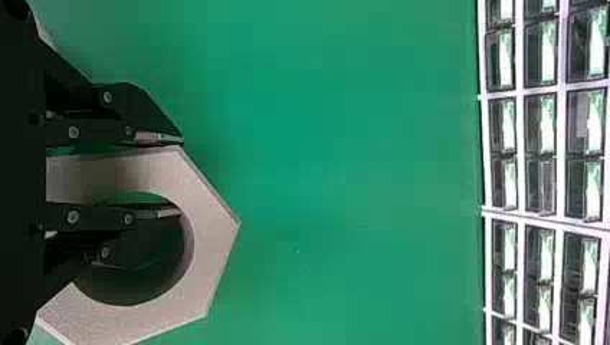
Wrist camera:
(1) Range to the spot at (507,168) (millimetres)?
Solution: 416 millimetres.
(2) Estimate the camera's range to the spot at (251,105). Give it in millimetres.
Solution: 228 millimetres.
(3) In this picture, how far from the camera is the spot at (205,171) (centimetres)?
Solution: 21.3 centimetres.
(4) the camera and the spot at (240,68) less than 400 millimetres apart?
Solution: Yes.
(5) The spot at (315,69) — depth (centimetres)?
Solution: 26.0 centimetres.
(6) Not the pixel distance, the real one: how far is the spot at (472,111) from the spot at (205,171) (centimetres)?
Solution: 37.0 centimetres.
